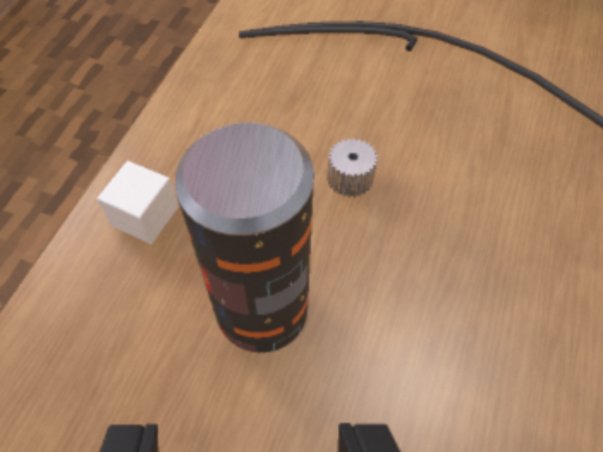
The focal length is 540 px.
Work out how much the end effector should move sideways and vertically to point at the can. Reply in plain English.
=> Move 0.005 m to the right and 0.018 m up.
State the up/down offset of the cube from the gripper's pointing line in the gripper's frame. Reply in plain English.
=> Roughly 0.001 m up.
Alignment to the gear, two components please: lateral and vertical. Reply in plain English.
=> Shift it 0.075 m to the right and 0.020 m up.
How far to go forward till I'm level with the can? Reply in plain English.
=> Around 0.094 m forward.
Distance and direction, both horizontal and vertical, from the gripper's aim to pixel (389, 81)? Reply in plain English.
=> Adjust 0.120 m to the right and 0.074 m up.
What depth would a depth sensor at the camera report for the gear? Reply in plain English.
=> 0.332 m from the camera.
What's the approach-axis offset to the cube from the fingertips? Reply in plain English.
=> 0.228 m ahead.
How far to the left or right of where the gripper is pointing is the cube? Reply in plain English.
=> Roughly 0.056 m to the left for the cube.
